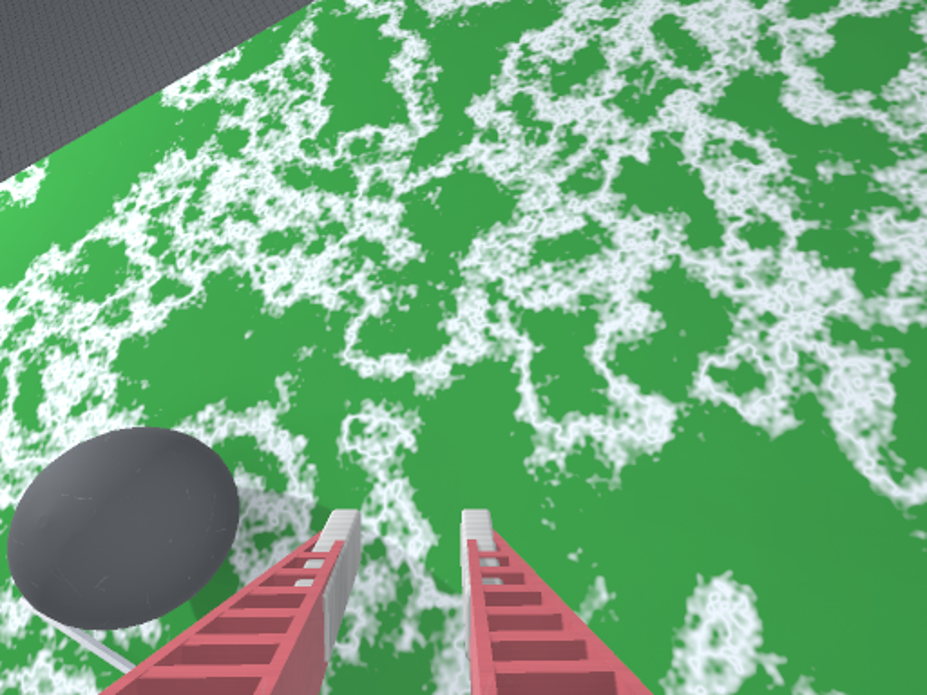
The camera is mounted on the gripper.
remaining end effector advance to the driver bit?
Roughly 49 millimetres.

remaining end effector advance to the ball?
Roughly 8 millimetres.

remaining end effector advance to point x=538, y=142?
Roughly 114 millimetres.

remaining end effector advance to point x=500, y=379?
Roughly 65 millimetres.

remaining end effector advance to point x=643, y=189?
Roughly 90 millimetres.

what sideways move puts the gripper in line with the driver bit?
Approximately 133 millimetres left.

